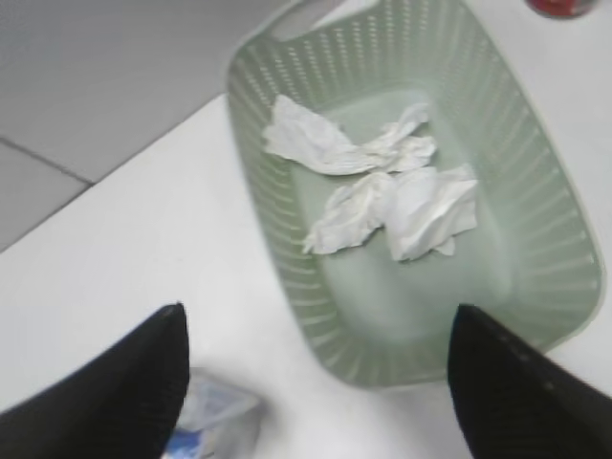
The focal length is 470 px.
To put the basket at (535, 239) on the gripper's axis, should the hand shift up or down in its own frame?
Down
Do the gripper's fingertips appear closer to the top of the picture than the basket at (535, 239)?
No
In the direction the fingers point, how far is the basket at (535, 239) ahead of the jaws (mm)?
About 160 mm
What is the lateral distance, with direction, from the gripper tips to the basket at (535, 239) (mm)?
Right: 133 mm
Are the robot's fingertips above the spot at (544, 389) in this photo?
Yes
